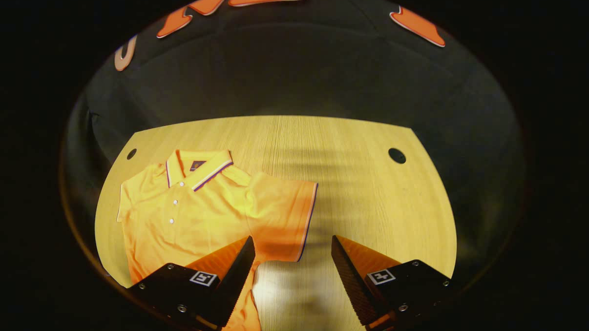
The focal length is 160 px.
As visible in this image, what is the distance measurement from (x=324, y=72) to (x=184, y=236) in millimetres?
460

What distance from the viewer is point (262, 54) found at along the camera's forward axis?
0.814ft

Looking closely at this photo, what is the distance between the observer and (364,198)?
25.6cm

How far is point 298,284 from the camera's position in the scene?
161 millimetres

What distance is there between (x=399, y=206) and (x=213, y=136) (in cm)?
46.6

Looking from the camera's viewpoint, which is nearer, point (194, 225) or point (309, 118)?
point (194, 225)

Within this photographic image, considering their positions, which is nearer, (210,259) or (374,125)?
(210,259)

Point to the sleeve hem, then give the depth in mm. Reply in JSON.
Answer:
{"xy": [306, 222], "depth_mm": 230}

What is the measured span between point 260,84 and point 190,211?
0.34m

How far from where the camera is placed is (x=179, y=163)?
0.30m

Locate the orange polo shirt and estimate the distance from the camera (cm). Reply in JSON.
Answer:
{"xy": [196, 212], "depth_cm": 22.2}

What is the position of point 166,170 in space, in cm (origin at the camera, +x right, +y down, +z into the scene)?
(-29.7, 0.8, 27.7)

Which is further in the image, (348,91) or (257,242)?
(348,91)

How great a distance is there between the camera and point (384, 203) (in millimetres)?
247

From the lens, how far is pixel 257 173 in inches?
11.42

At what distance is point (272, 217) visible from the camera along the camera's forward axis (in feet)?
0.77

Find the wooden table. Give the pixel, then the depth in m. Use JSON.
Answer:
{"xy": [367, 197], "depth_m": 0.256}

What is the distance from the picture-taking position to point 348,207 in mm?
246

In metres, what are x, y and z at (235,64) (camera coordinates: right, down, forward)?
(-0.129, -0.260, 0.265)

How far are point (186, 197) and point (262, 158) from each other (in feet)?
0.58
